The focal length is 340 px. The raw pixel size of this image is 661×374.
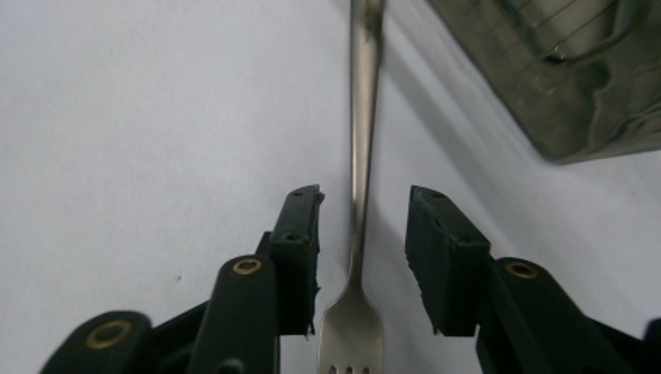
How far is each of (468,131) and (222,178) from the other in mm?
94

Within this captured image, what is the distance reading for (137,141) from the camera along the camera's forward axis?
0.126 m

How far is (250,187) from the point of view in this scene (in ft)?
0.412

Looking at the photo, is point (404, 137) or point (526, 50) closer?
point (526, 50)

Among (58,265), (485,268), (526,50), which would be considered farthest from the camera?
(58,265)

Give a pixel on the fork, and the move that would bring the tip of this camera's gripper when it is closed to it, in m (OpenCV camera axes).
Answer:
(356,234), offset (0.001, 0.008, 0.010)

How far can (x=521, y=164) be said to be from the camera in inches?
5.01

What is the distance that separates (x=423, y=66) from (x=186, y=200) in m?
0.102

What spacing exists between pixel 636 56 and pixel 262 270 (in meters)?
0.095

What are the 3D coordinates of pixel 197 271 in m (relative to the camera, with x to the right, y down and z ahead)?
(-0.048, 0.031, 0.124)

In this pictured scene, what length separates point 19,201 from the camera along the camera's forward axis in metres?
0.124

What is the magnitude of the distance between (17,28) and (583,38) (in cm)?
21.7

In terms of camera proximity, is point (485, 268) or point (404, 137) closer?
point (485, 268)

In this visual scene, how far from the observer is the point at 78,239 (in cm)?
12.3

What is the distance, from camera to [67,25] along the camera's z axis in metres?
0.127

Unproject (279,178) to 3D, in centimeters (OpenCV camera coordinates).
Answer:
(-1.8, -0.4, 12.6)

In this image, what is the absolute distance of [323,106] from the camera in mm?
128

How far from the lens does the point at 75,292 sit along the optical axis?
0.123m
